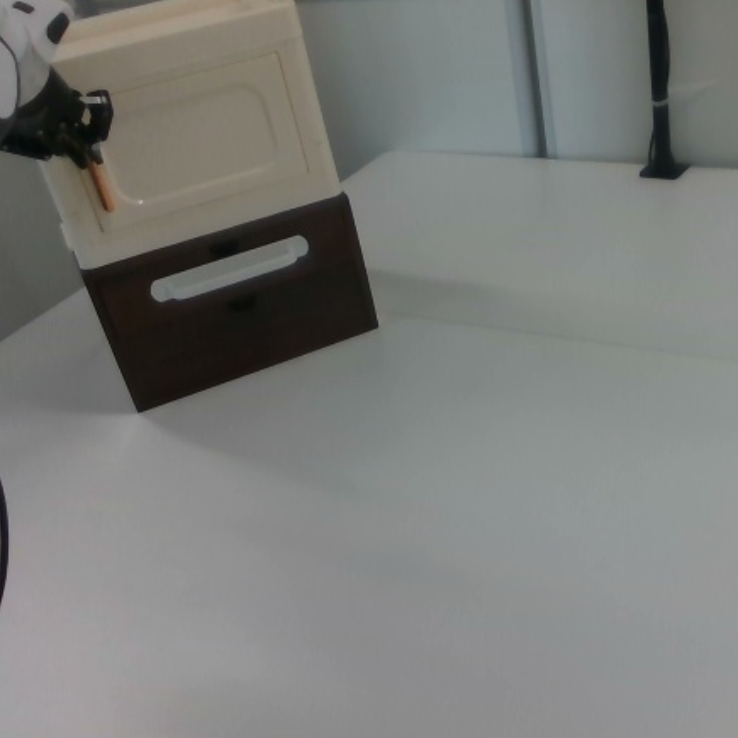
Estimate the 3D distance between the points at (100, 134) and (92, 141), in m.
0.02
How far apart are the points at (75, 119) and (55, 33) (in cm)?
11.4
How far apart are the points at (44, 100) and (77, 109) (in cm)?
5.9
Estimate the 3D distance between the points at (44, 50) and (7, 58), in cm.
9.9
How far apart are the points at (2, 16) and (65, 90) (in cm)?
13.4
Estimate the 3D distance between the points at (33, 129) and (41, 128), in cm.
0.9
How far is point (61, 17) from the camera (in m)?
1.03
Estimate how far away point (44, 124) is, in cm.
107.5
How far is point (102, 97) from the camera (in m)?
1.13
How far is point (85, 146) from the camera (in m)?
1.17
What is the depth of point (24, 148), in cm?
113.8
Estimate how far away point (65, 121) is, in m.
1.11
